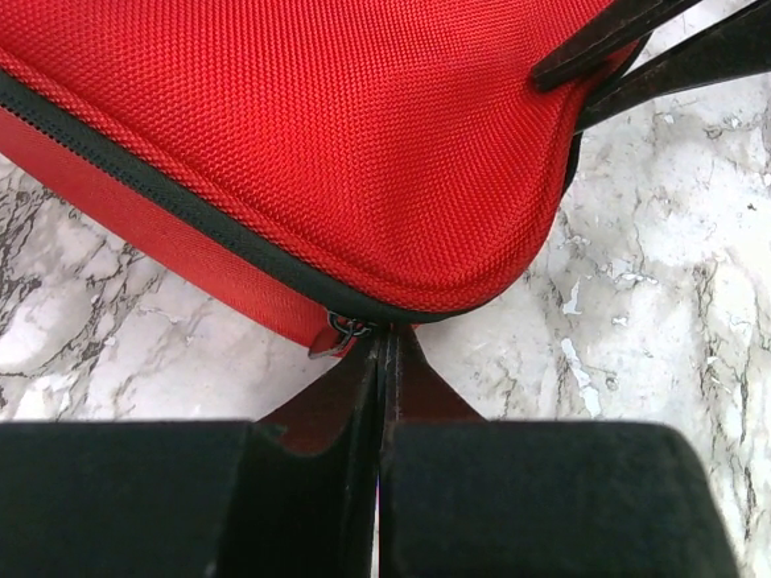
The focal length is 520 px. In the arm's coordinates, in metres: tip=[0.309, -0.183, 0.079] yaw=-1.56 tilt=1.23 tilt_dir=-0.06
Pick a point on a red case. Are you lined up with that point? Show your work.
Red case: at (310, 126)
Going straight down, the gripper lands at: (386, 332)
Error right in the picture ≈ -0.026 m
Error up in the picture ≈ 0.042 m
Picture right, in the arm's axes = (cos(yaw), sin(yaw)) = (cos(-1.56), sin(-1.56)) = (0.011, -1.000)
Picture up, in the arm's axes = (-sin(yaw), cos(yaw)) = (1.000, 0.011)
Move = error right × picture right + error up × picture up = -0.026 × (0.011, -1.000) + 0.042 × (1.000, 0.011) = (0.042, 0.026) m
Goal = tip + move = (0.309, -0.183) + (0.042, 0.026) = (0.351, -0.157) m
Distance to move = √(0.042² + 0.026²) = 0.049 m
Lined up (within 0.02 m)? 0.049 ≥ 0.02, so no
